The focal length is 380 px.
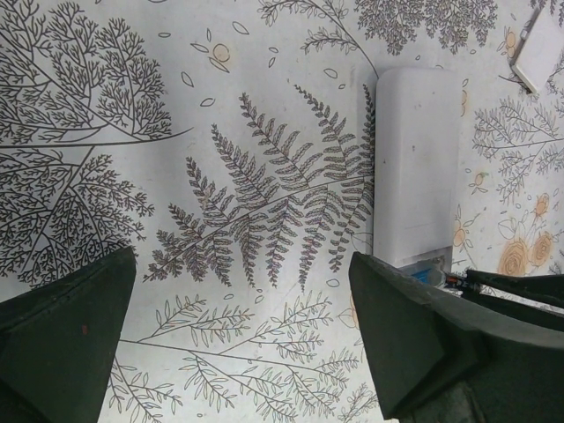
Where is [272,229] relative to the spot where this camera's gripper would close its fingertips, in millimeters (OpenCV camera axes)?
(11, -12, 36)

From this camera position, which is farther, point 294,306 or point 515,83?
point 515,83

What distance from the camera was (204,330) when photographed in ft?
0.563

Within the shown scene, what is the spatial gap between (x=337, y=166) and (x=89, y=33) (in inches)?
4.99

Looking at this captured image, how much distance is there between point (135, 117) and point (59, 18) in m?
0.041

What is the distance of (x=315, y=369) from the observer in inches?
8.37

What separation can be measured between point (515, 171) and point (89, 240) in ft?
0.950

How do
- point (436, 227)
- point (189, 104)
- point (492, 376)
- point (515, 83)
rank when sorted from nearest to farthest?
point (492, 376), point (189, 104), point (436, 227), point (515, 83)

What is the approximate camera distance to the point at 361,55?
0.198 metres

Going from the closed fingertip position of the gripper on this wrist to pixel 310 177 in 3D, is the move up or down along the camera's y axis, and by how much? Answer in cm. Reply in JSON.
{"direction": "up", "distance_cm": 3.7}

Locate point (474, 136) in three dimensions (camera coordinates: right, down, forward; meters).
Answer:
(0.125, -0.049, 0.259)

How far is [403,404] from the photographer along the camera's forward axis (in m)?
0.103

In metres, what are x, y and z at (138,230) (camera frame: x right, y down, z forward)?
(-0.058, 0.008, 0.149)

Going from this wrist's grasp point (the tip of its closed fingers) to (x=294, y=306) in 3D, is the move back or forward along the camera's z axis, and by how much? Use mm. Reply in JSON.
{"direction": "forward", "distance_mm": 50}

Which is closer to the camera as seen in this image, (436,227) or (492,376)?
(492,376)

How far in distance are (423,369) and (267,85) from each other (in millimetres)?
130

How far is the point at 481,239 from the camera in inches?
11.06

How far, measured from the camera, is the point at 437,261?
0.233 metres

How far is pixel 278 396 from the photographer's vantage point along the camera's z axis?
20.1 cm

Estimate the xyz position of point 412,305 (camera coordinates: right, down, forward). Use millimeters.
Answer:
(33, 24, 98)

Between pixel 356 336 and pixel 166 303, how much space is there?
0.391 ft

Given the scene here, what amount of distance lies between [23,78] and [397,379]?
15.1cm

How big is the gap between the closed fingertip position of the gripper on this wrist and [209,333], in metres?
0.048

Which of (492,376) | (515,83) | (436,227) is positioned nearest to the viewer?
(492,376)

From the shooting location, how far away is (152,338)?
158 millimetres

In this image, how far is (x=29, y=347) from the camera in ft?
0.241

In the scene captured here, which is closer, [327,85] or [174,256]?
[174,256]
